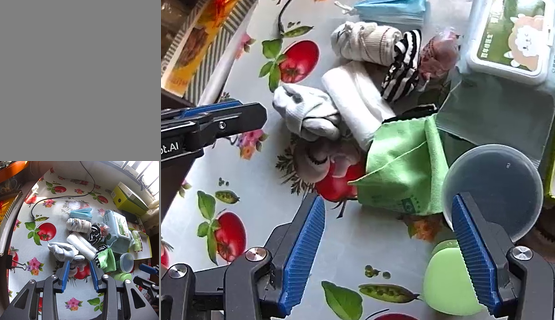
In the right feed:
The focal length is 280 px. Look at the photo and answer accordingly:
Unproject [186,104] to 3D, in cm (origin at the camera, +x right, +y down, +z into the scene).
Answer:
(-34.2, -9.7, 47.1)

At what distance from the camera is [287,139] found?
33.2cm

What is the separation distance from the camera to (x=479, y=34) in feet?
0.625

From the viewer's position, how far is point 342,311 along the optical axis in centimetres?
25.4

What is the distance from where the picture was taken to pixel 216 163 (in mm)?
382

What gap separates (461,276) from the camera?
0.541 ft

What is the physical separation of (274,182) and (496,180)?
0.246m

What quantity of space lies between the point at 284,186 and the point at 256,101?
137 mm

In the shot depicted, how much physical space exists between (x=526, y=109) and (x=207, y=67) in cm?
49.9

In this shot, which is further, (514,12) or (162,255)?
(162,255)

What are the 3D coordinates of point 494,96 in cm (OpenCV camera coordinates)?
(10.2, -4.7, 19.0)

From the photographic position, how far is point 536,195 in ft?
0.512

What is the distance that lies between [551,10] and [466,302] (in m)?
0.238

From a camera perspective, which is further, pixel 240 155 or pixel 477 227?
pixel 240 155

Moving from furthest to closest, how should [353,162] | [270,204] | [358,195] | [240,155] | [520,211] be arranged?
[240,155]
[270,204]
[353,162]
[358,195]
[520,211]

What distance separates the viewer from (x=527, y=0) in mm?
178

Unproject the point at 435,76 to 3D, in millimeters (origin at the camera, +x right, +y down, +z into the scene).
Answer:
(71, -77, 244)

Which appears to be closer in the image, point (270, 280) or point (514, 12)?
point (270, 280)

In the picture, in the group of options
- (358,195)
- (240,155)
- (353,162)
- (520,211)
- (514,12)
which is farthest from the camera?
(240,155)

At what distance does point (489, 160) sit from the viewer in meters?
0.175

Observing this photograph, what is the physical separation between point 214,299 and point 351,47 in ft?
0.868

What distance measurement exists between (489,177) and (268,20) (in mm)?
409

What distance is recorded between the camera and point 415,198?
0.240 metres
